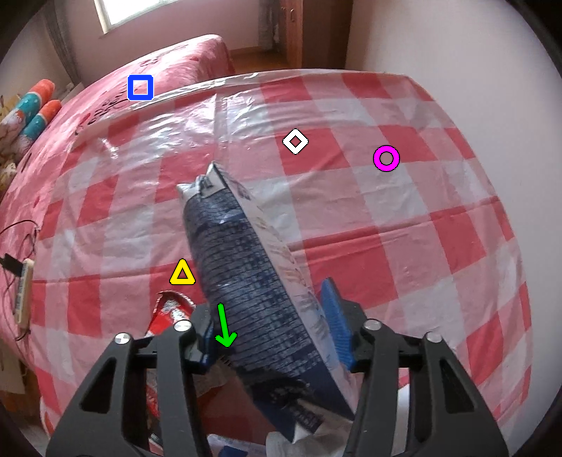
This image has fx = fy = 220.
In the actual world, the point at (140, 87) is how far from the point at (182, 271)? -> 736 millimeters
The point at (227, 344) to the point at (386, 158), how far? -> 193 millimeters
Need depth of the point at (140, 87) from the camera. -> 497 millimeters
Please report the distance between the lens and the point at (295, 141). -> 184 millimeters
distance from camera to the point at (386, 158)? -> 175 millimeters
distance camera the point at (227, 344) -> 66 millimeters
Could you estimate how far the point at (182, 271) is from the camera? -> 137 millimeters
